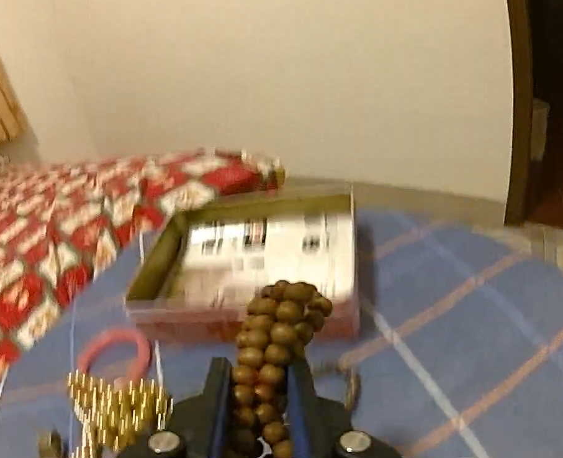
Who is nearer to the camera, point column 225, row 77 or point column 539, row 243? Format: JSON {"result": "point column 539, row 243"}
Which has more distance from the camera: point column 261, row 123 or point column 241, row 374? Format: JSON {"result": "point column 261, row 123"}
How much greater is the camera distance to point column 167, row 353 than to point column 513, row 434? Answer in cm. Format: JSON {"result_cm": 13.0}
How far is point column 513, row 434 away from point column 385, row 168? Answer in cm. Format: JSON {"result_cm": 136.8}
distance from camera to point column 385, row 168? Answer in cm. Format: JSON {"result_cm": 146.8}
